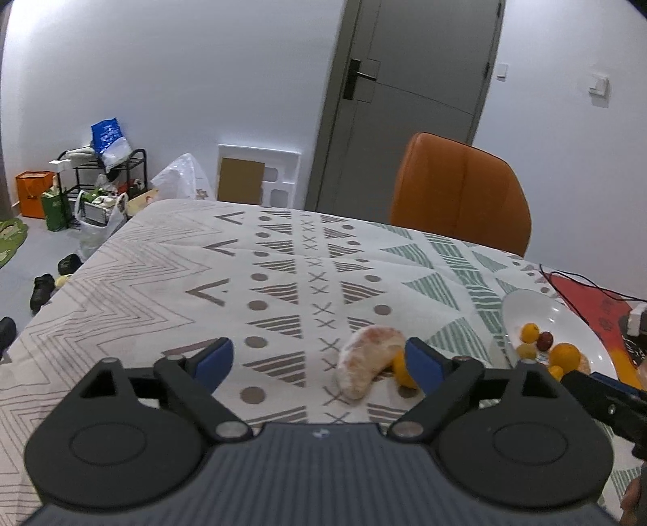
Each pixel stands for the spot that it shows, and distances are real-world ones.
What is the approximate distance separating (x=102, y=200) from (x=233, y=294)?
1470 millimetres

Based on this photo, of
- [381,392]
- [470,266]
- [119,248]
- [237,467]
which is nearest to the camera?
[237,467]

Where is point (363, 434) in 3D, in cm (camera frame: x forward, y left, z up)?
(5.7, -0.9, -3.5)

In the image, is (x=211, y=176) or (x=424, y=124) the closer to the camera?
(x=424, y=124)

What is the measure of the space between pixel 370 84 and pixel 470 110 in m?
0.61

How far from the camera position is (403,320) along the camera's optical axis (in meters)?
0.29

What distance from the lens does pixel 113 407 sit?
0.06 m

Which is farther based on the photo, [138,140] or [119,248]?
[138,140]

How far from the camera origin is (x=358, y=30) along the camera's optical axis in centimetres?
116.5

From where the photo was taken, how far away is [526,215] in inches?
27.80

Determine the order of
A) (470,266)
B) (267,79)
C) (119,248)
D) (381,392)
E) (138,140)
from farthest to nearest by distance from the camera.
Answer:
(138,140) > (267,79) > (470,266) > (119,248) > (381,392)

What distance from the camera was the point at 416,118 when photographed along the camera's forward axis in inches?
56.63

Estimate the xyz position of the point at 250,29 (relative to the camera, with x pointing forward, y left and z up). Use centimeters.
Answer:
(114.5, 35.6, 123.5)

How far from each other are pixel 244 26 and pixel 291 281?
5.081 ft

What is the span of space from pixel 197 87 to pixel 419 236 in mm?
1486

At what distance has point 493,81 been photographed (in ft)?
4.04

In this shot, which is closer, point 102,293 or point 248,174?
point 102,293

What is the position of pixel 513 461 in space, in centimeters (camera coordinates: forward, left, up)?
(4.2, -3.9, -3.9)

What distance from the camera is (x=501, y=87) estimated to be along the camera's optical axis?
3.852ft

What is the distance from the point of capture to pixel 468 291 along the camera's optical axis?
0.37 metres

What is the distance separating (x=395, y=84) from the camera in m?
1.33

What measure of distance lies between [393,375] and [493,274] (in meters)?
0.29

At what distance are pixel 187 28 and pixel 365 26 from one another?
0.94m
